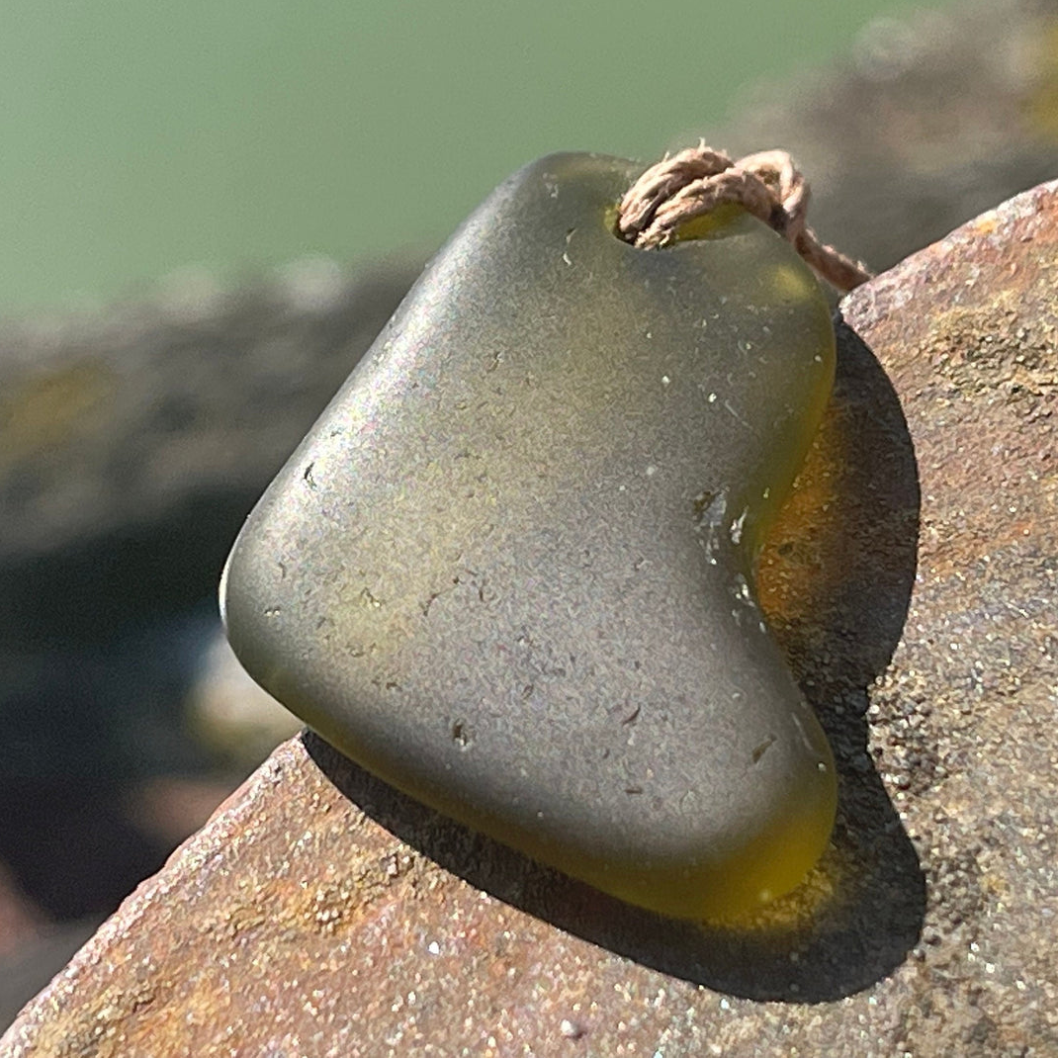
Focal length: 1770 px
lens-to-tan string at pixel (732,187) distance: 75 mm.
object width the sea glass pendant at pixel (564,548): 28 mm.
the sea glass pendant at pixel (564,548) camera distance: 67 mm.
